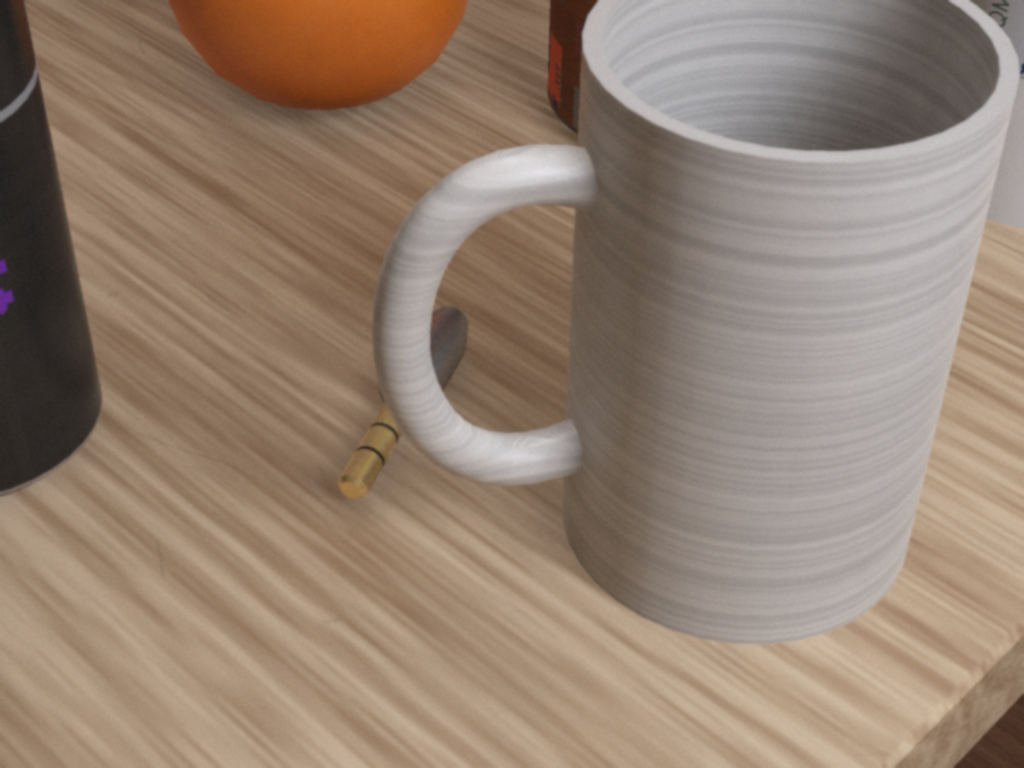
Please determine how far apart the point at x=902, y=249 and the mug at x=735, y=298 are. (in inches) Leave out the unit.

1.0

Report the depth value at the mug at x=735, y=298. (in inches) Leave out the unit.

10.0

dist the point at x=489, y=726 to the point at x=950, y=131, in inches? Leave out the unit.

5.0

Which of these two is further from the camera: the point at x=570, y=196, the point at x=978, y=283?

point at x=978, y=283

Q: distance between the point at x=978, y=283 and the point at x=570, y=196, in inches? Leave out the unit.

6.4

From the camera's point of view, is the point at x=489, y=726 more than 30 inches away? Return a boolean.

False

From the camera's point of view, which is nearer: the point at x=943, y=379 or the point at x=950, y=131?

point at x=950, y=131

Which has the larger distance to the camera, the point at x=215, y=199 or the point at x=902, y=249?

point at x=215, y=199

